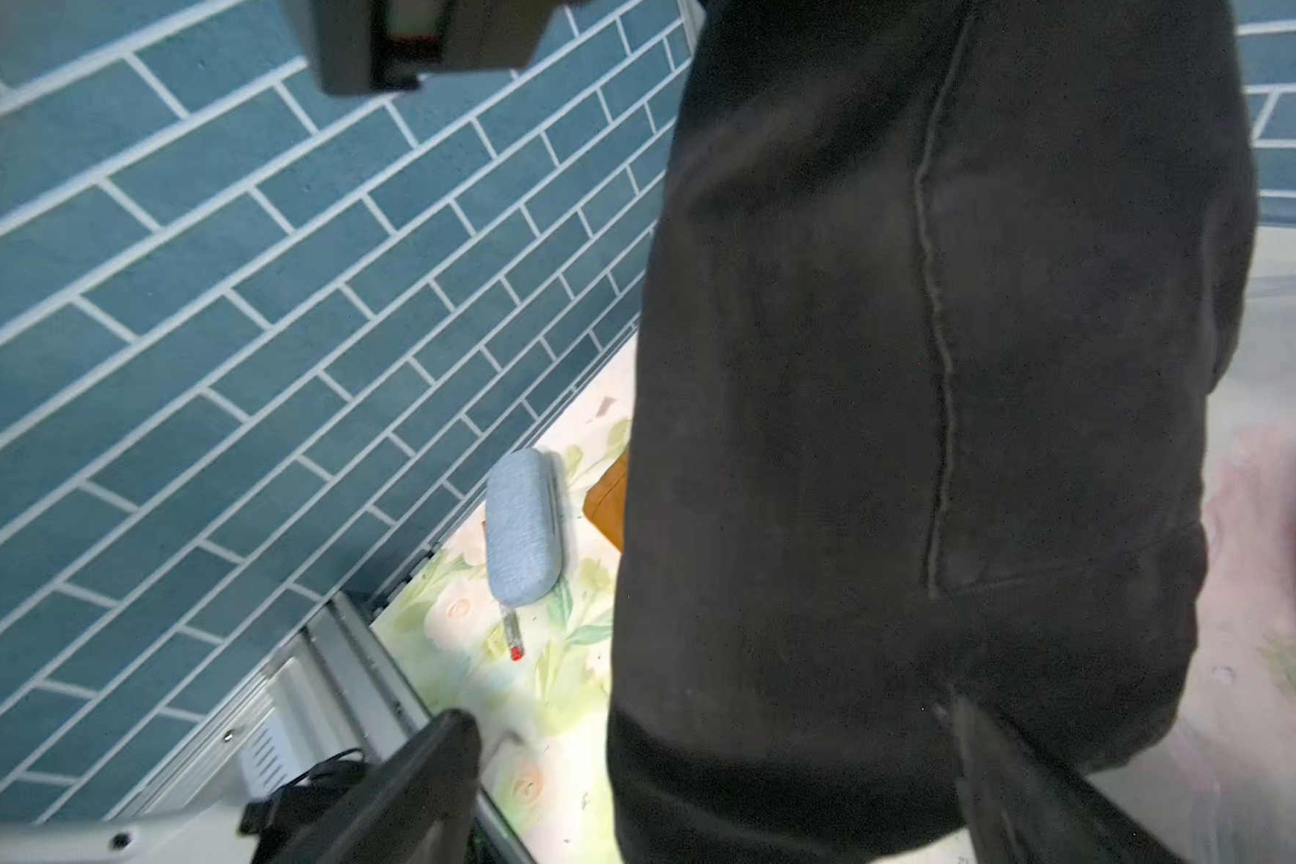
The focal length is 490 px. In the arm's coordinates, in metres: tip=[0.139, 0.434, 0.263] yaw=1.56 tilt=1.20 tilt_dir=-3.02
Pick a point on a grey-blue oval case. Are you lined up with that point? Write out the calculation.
Grey-blue oval case: at (521, 533)
Where the gripper would land if lowered straight down: (844, 841)
Error right in the image ≈ -0.239 m
Error up in the image ≈ 0.203 m
Image right, in the arm's axes = (cos(yaw), sin(yaw)) = (cos(1.56), sin(1.56)) = (0.011, 1.000)
Image up, in the arm's axes = (-sin(yaw), cos(yaw)) = (-1.000, 0.011)
Move = error right * image right + error up * image up = -0.239 * (0.011, 1.000) + 0.203 * (-1.000, 0.011) = (-0.206, -0.237) m
Target = tip + move = (0.139, 0.434) + (-0.206, -0.237) = (-0.067, 0.197) m
Length of the move = sqrt((-0.206)^2 + (-0.237)^2) = 0.314 m
Lined up (within 0.02 m)? 0.314 >= 0.02, so no
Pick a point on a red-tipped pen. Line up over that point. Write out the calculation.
Red-tipped pen: at (510, 633)
Where the gripper would land if lowered straight down: (844, 841)
Error right in the image ≈ -0.252 m
Error up in the image ≈ 0.134 m
Image right, in the arm's axes = (cos(yaw), sin(yaw)) = (cos(1.56), sin(1.56)) = (0.011, 1.000)
Image up, in the arm's axes = (-sin(yaw), cos(yaw)) = (-1.000, 0.011)
Move = error right * image right + error up * image up = -0.252 * (0.011, 1.000) + 0.134 * (-1.000, 0.011) = (-0.137, -0.251) m
Target = tip + move = (0.139, 0.434) + (-0.137, -0.251) = (0.002, 0.183) m
Length of the move = sqrt((-0.137)^2 + (-0.251)^2) = 0.286 m
Lined up before moving (within 0.02 m)? 0.286 >= 0.02, so no
